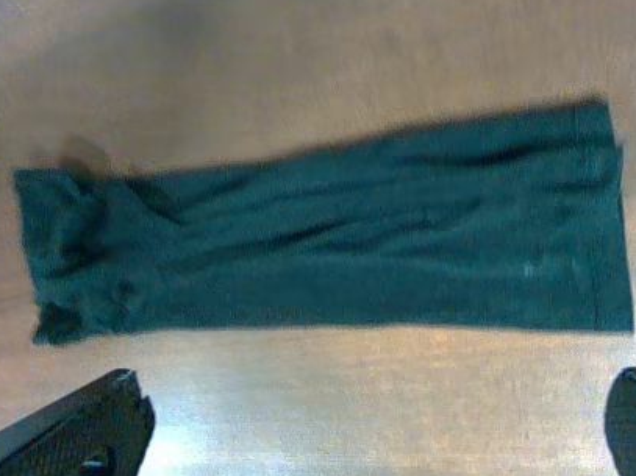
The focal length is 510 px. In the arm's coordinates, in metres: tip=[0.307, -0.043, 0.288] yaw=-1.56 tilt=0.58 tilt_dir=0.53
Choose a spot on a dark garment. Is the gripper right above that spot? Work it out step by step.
Dark garment: pixel (447, 225)
Spot straight below the gripper: (501, 284)
Error right in the image ≈ -0.039 m
Error up in the image ≈ 0.043 m
Image right, in the arm's axes = (cos(yaw), sin(yaw)) = (cos(-1.56), sin(-1.56)) = (0.011, -1.000)
Image up, in the arm's axes = (-sin(yaw), cos(yaw)) = (1.000, 0.011)
Move = error right × image right + error up × image up = -0.039 × (0.011, -1.000) + 0.043 × (1.000, 0.011) = (0.043, 0.039) m
Target = tip + move = (0.307, -0.043) + (0.043, 0.039) = (0.350, -0.004) m
Distance to move = √(0.043² + 0.039²) = 0.058 m
Lined up (within 0.02 m)? 0.058 ≥ 0.02, so no
